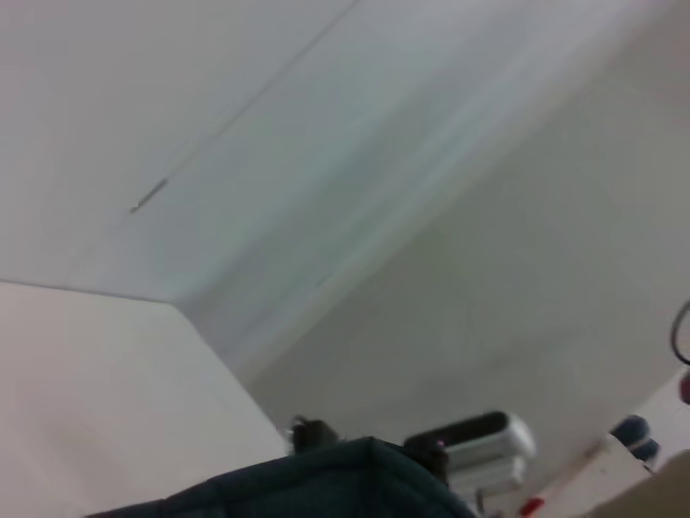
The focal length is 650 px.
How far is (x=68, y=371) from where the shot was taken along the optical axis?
20.89 inches

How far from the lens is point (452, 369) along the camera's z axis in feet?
5.114

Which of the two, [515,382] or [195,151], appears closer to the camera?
[195,151]

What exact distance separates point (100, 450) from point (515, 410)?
1.221 metres

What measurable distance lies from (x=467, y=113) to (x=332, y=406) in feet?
2.640

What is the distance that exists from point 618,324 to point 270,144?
1.176 m

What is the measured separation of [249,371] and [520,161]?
819 mm

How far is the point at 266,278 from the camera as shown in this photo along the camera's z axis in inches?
39.87

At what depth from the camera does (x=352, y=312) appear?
5.211 feet

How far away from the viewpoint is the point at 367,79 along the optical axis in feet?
2.281

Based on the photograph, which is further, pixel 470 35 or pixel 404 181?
pixel 404 181

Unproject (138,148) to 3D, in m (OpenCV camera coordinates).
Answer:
(-0.155, -0.088, 0.515)

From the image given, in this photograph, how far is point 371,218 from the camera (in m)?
1.160

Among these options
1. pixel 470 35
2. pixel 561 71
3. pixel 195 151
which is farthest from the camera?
pixel 561 71

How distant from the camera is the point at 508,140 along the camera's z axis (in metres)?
1.481

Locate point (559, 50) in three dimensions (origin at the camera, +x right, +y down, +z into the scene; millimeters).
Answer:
(386, -369, 1158)

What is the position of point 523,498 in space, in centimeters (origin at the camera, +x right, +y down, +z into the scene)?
(42.5, 54.3, 151.9)

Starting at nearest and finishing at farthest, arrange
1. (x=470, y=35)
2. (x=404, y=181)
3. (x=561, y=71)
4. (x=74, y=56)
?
(x=74, y=56)
(x=470, y=35)
(x=404, y=181)
(x=561, y=71)

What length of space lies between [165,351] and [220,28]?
1.226ft

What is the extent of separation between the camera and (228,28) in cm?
47.5

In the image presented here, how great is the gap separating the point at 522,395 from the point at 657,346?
0.330 metres

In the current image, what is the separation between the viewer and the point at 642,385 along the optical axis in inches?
60.30

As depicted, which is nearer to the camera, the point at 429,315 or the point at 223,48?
the point at 223,48
